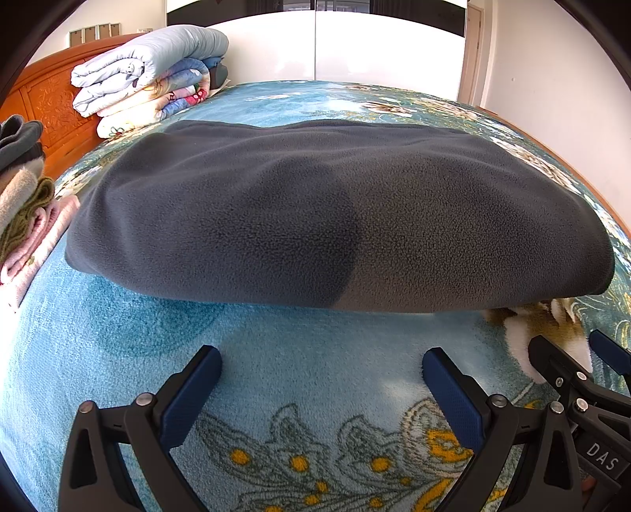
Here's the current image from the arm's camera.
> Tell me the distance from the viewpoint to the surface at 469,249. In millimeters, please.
81
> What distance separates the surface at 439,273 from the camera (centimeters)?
8
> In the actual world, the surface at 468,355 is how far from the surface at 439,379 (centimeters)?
4
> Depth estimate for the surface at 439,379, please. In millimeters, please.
87
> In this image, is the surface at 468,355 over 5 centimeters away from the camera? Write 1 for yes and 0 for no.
1
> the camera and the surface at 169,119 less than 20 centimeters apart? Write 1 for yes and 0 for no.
0
